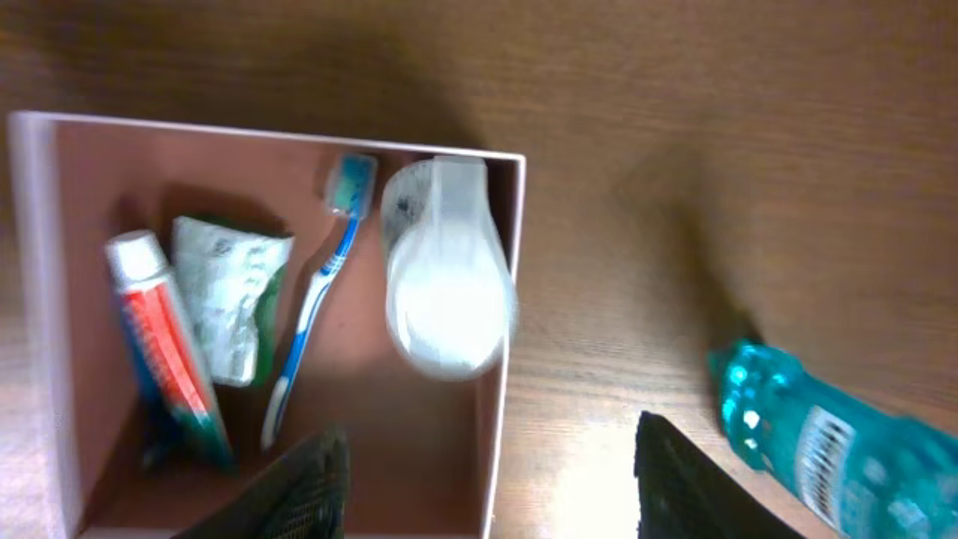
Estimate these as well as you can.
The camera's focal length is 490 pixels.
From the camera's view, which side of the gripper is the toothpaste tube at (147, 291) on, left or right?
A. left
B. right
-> A
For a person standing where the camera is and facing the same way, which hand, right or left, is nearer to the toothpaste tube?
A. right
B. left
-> B
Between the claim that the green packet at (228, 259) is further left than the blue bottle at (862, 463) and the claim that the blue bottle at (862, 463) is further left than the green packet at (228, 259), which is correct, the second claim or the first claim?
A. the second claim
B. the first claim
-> B
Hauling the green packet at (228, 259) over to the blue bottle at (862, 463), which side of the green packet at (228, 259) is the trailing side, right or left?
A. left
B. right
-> A
